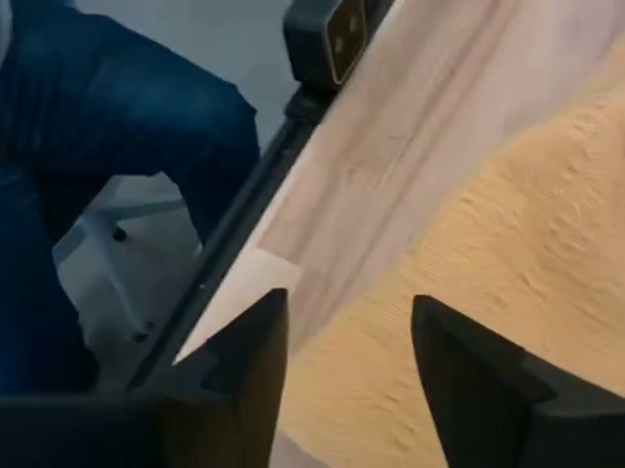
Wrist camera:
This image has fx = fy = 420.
- true distance point (20, 250) to point (248, 260): 56.3 cm
- distance camera to point (164, 286): 112.4 cm
- point (20, 250) distance from lens: 61.5 cm
